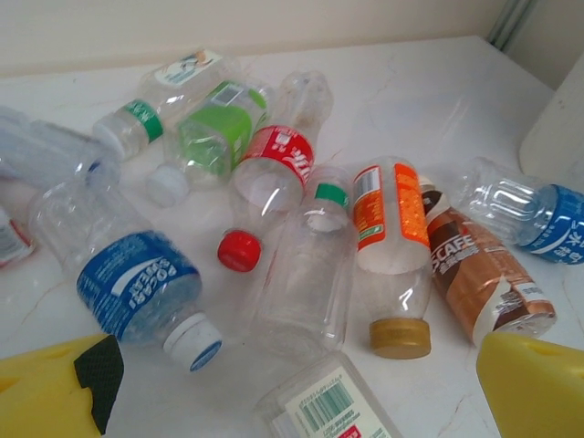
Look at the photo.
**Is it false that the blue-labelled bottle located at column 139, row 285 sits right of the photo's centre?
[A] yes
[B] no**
[A]

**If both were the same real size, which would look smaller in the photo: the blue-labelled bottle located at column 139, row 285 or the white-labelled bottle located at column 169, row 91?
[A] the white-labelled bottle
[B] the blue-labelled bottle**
[A]

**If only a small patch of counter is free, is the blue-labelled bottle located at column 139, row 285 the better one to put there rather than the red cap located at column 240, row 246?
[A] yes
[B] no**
[B]

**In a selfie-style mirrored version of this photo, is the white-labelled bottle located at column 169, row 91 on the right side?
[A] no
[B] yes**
[B]

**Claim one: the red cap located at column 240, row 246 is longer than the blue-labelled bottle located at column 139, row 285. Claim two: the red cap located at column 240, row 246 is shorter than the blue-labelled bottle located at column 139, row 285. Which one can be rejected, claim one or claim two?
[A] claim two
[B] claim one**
[B]

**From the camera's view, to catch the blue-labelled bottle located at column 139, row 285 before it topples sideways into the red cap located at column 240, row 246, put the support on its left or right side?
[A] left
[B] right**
[B]

